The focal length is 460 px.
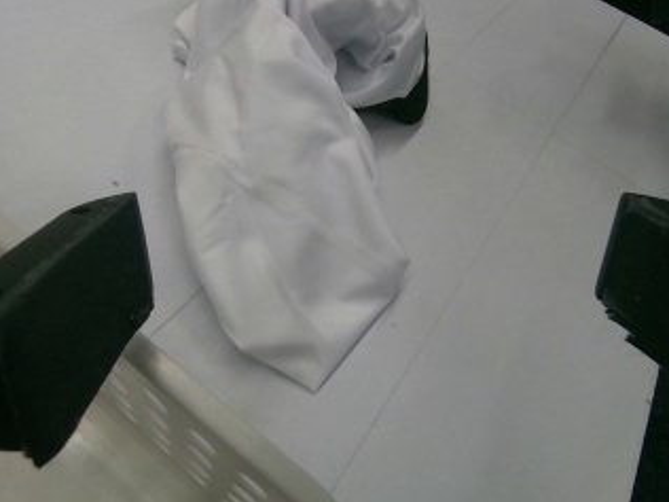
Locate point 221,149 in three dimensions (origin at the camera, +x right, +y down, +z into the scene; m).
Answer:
(-0.047, -0.042, 0.193)

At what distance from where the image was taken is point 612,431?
0.210m

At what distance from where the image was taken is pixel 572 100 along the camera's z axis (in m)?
0.351

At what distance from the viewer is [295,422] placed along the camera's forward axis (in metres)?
0.181

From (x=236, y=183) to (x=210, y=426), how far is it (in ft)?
0.380

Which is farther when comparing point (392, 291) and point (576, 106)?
point (576, 106)

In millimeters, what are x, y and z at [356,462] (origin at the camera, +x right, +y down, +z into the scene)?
(9, 82, 178)

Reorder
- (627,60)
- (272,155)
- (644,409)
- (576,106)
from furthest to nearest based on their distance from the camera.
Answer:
(627,60)
(576,106)
(644,409)
(272,155)

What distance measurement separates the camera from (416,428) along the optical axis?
18.9cm

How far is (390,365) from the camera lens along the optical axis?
0.202m

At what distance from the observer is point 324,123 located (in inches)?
8.16

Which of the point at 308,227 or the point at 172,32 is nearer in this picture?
the point at 308,227

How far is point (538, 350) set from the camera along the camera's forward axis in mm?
223

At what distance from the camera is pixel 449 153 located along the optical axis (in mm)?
285

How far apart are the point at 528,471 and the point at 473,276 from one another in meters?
0.094

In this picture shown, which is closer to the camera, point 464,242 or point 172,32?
point 464,242

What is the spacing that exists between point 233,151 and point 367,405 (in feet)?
0.391

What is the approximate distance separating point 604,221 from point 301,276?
0.208 m

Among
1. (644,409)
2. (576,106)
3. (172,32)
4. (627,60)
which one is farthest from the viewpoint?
(627,60)

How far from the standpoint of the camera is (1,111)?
22.9 cm

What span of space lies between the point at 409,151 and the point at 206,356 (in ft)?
0.552

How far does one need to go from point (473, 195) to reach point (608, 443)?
0.473 feet

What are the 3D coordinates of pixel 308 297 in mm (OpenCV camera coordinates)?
(-11, 20, 198)
